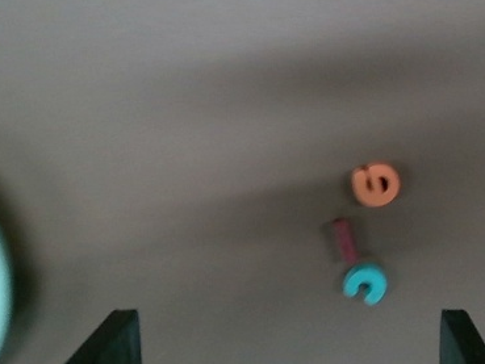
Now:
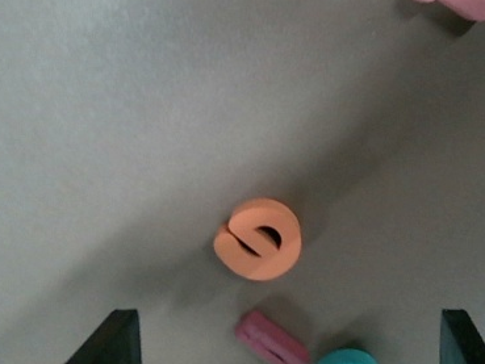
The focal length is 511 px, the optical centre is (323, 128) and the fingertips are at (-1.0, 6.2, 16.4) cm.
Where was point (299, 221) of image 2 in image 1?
[400, 185]
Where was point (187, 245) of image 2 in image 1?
[334, 171]
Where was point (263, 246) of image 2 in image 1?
[376, 187]
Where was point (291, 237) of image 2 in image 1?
[391, 190]
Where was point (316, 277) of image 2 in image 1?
[385, 217]
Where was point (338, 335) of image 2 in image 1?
[375, 255]
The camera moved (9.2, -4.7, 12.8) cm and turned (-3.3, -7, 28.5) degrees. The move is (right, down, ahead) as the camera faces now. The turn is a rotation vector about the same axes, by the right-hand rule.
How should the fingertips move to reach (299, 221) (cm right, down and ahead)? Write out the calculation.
Same point in image 1: (400, 185)
Lens distortion: small
Without the rotation = (400, 185) rotated by (3.3, 7, -28.5) degrees = (474, 98)
Shift in x = 474 - 299 = 175 px
Pixels from centre = 474 - 323 = 151 px
Depth = (focal length * move right - pixels from centre * move ahead) / shift = (511 * 9.2 - 151 * 12.8) / 175 = (4701.2 - 1932.8) / 175 = 2768.4 / 175 = 15.8 cm
Right of the camera = (x - centre x) * depth / focal length = (299 - 323) * 15.8 / 511 = -0.7 cm
Down from the camera = (y - centre y) * depth / focal length = (221 - 128) * 15.8 / 511 = 2.9 cm
Offset = (right, down, depth) - fingertips = (-0.7, 2.9, 15.8) - (-1.0, 6.2, 16.4) = (0.3, -3.3, -0.6) cm
Between the fingers? no
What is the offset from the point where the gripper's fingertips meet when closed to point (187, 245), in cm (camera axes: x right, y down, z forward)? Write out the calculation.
Same point in image 1: (334, 171)
Lens distortion: small
Without the rotation = (334, 171) rotated by (3.3, 7, -28.5) degrees = (407, 117)
Shift in x = 407 - 187 = 220 px
Pixels from centre = 407 - 323 = 84 px
Depth = (focal length * move right - pixels from centre * move ahead) / shift = (511 * 9.2 - 84 * 12.8) / 220 = (4701.2 - 1075.2) / 220 = 3626 / 220 = 16.5 cm
Right of the camera = (x - centre x) * depth / focal length = (187 - 323) * 16.5 / 511 = -4.4 cm
Down from the camera = (y - centre y) * depth / focal length = (245 - 128) * 16.5 / 511 = 3.8 cm
Offset = (right, down, depth) - fingertips = (-4.4, 3.8, 16.5) - (-1.0, 6.2, 16.4) = (-3.4, -2.4, 0.1) cm
Between the fingers? no
